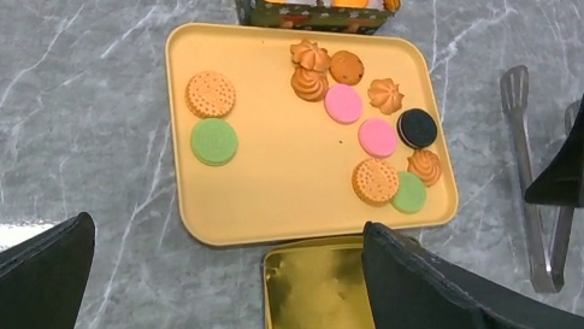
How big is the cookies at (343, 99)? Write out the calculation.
Actual size: about 4.4 cm
Opposite edges: (343, 84), (343, 123)
Apparent size = 123 - 84 = 39 px
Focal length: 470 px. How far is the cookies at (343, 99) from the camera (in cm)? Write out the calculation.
Distance = focal length * actual size / apparent size = 470 * 4.4 / 39 = 53.0 cm
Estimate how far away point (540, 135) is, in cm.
60.0
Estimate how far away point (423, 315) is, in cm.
9.9
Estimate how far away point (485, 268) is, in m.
0.513
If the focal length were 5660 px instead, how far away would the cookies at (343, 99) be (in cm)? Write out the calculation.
Distance = focal length * actual size / apparent size = 5660 * 4.4 / 39 = 638.6 cm
